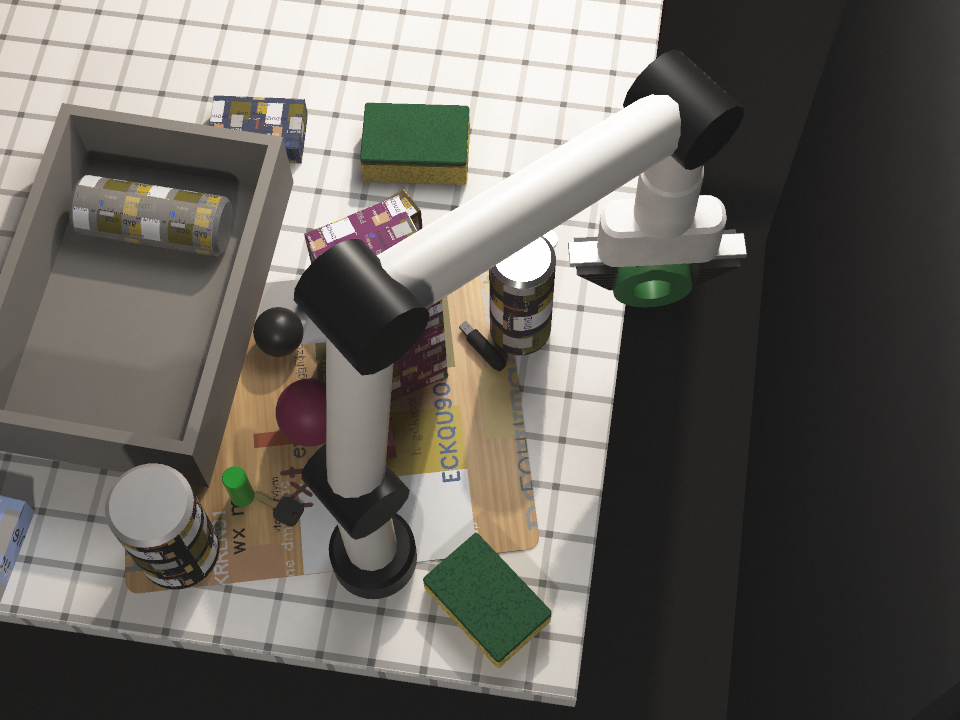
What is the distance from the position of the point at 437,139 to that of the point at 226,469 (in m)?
0.36

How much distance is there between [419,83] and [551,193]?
22.00 inches

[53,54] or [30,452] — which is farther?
[53,54]

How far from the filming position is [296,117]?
1359 mm

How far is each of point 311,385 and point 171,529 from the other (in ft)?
0.60

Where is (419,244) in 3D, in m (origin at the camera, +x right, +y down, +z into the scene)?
(-0.034, -0.065, 0.842)

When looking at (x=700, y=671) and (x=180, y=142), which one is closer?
(x=180, y=142)

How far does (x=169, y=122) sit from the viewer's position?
1.30m

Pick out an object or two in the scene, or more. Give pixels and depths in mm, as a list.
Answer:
- sponge (415, 143): 1331 mm
- key (283, 509): 1226 mm

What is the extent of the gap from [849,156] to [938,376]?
1.934 ft

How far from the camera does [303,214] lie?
1347mm

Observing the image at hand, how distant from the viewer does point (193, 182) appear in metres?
1.36

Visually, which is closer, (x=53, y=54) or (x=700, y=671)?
(x=53, y=54)

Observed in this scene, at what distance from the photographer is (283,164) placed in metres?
1.31

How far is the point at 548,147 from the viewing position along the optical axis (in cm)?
137.4

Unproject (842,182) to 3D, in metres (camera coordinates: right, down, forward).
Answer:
(0.395, -0.194, 1.623)

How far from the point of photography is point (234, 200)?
4.427 feet

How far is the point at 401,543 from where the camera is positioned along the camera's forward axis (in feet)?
3.87
